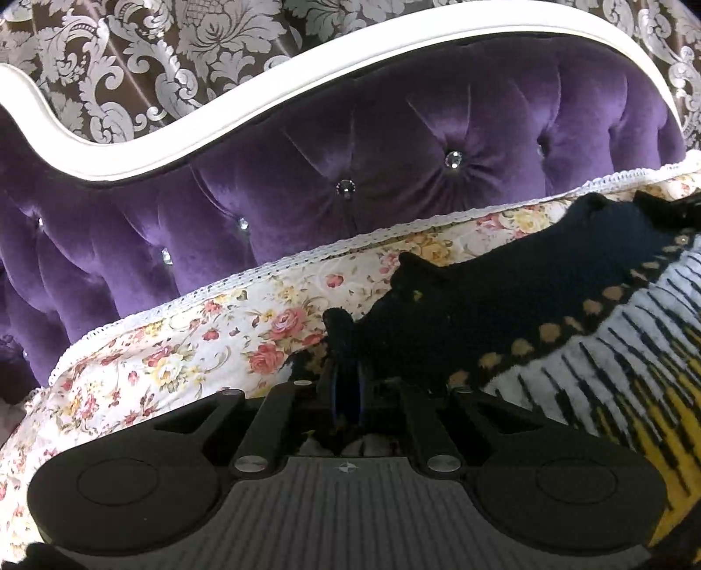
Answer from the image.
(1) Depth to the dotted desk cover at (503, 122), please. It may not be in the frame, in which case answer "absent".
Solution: absent
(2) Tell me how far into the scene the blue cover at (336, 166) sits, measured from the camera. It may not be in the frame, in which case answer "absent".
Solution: absent
(3) How far apart, point to point, are the surface at (442, 452) and the surface at (426, 116)?
Solution: approximately 0.240 m
